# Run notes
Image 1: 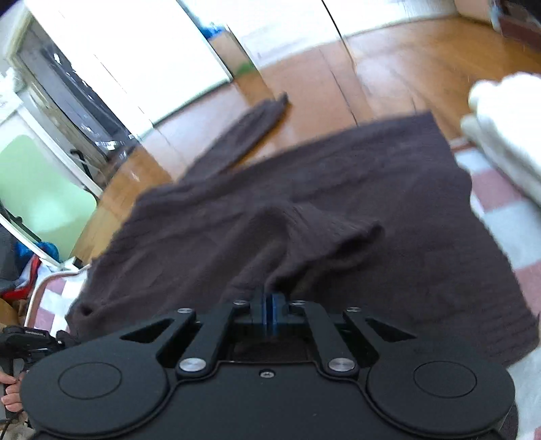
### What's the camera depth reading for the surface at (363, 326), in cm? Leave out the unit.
7.6

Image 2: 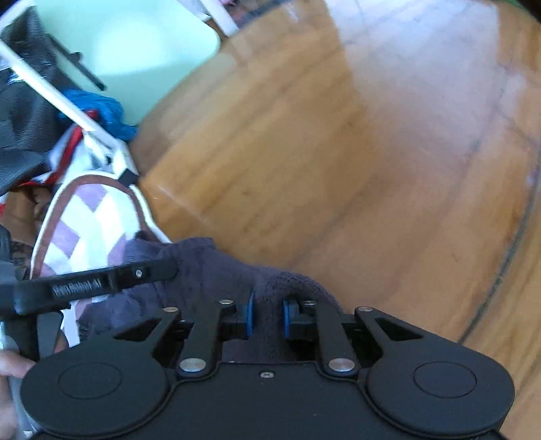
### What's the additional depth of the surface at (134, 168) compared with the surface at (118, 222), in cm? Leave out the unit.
5.9

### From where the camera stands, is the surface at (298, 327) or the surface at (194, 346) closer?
surface at (194, 346)

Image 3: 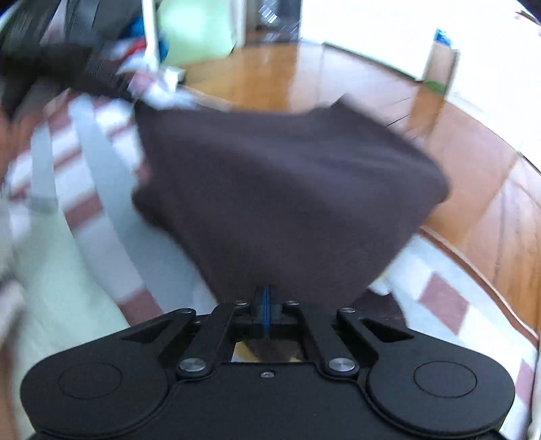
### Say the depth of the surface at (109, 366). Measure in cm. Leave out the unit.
4.9

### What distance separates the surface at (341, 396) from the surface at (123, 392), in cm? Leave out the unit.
5.0

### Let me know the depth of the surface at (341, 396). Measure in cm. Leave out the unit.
4.6

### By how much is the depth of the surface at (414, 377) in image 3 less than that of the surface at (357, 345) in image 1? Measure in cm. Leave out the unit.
2.8

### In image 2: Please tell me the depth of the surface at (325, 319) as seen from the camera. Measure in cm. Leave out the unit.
8.4

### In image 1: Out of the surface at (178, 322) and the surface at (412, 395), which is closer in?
surface at (412, 395)

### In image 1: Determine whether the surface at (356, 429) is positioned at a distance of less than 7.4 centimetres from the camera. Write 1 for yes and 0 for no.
1

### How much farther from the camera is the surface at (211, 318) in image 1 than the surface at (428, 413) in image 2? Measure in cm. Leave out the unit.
4.9

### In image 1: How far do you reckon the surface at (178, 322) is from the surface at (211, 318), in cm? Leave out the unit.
1.2

